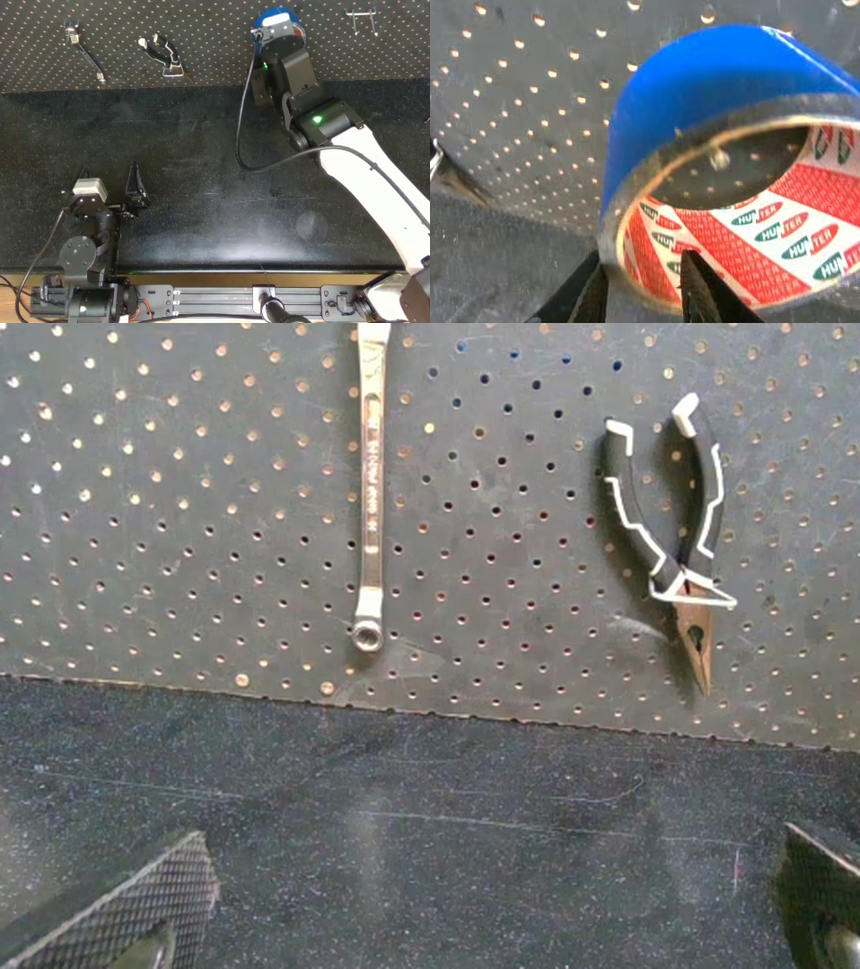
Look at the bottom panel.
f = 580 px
The wrench seen at (369, 484) is located 0.239 m from the end effector's fingertips.
